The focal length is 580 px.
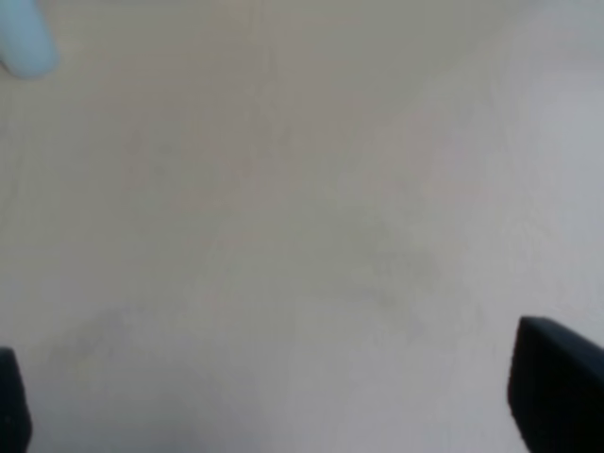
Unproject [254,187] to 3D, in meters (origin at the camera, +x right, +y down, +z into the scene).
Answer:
(-0.044, -0.042, 0.478)

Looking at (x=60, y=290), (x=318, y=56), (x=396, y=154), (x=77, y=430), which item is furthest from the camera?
(x=318, y=56)

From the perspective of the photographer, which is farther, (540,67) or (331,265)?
(540,67)

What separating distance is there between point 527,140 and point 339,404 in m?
0.286

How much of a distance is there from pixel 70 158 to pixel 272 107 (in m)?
0.181

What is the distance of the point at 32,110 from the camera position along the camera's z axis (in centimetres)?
53.0

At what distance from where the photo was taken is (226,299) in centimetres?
41.9

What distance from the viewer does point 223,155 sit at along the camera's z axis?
49.8 centimetres

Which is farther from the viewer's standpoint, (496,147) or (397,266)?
(496,147)

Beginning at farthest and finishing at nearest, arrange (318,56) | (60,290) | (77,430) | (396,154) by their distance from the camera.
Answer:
(318,56), (396,154), (60,290), (77,430)

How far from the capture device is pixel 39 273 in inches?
17.07

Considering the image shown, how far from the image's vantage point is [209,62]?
0.566 metres

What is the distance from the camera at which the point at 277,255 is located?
44.0cm

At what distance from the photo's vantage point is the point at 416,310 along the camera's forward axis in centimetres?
41.2

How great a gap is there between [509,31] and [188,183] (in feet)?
1.175

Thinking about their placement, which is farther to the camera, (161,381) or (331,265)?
(331,265)

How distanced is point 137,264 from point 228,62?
23.6cm

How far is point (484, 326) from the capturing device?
0.405 meters

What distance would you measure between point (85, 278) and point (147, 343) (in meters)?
0.075

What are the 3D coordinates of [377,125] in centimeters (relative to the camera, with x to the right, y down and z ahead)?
(6.3, -10.1, 51.6)

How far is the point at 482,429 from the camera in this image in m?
0.366

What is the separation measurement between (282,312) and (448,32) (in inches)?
13.87

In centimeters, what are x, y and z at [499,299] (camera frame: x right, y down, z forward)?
(13.7, 4.4, 41.7)
